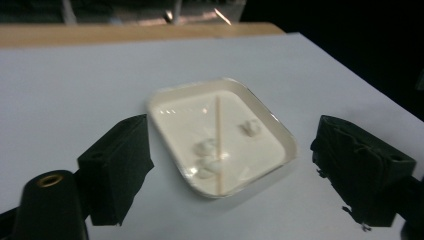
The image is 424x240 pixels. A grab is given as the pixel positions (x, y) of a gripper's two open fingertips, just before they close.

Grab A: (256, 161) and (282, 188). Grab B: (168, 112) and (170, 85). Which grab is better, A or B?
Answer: A

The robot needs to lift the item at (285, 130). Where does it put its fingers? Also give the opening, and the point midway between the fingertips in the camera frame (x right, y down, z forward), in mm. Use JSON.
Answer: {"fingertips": [[175, 84], [207, 102]], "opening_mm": 53, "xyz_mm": [-29, -37, 300]}

